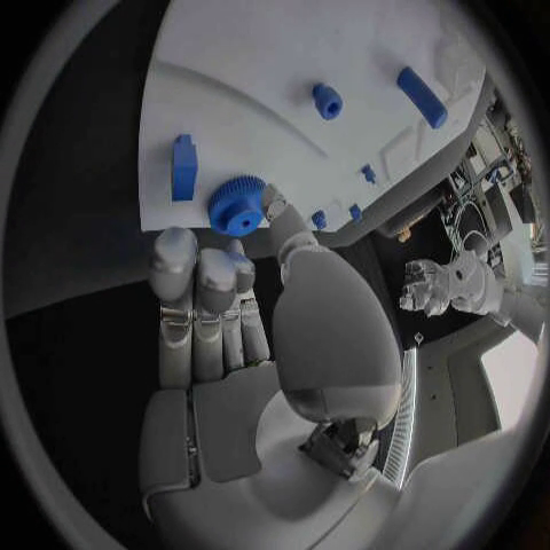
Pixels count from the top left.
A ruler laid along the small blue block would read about 3.2 centimeters.
